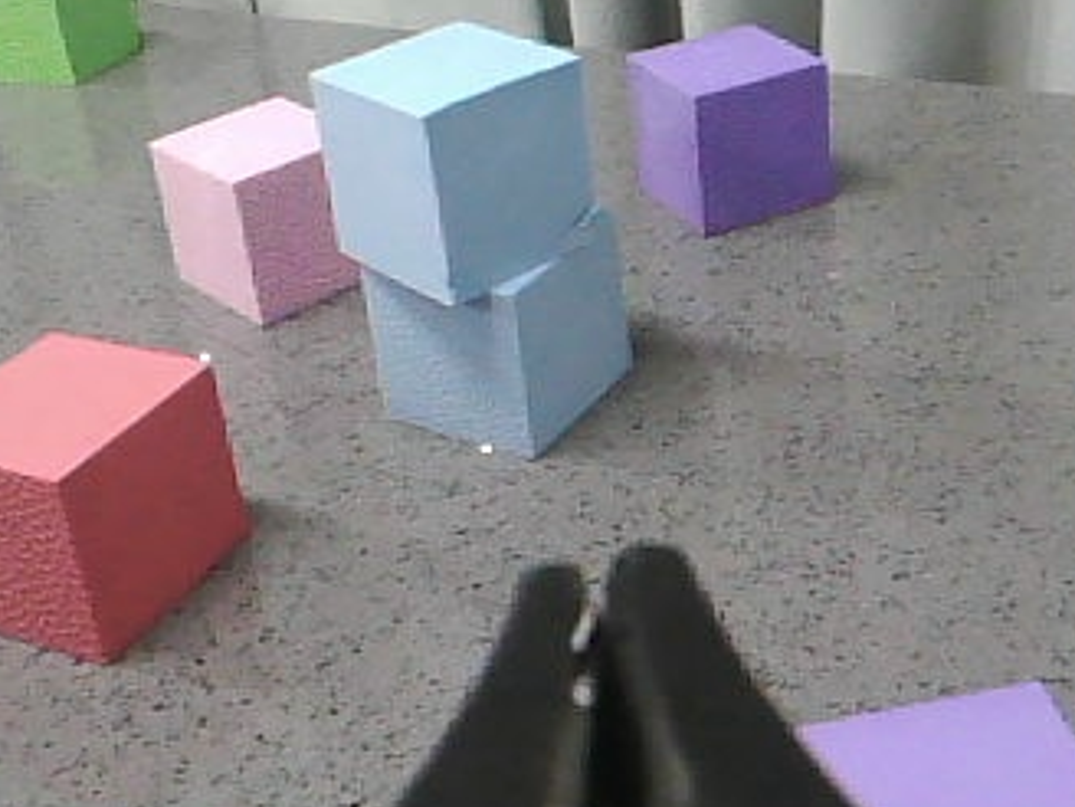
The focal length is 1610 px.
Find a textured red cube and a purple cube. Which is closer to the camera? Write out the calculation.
Textured red cube: pixel (70, 487), depth ≈ 41.4 cm
Purple cube: pixel (735, 103), depth ≈ 61.5 cm
Comparison: 41.4 < 61.5
Closer to the camera: textured red cube
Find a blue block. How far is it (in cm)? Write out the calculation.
Location: (457, 159)
Edge pixels: (328, 183), (583, 143)
Size in pixels = √((583 − 328)² + (183 − 143)²) = 258 px
Real size ≈ 7.9 cm
Distance from the camera = focal length × real size / size in pixels = 1610 × 7.9 / 258 = 49.3 cm
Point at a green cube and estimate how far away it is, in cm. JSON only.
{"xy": [50, 4], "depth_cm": 84.2}
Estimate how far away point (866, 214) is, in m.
0.64
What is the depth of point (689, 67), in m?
0.64
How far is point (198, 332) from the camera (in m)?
0.60
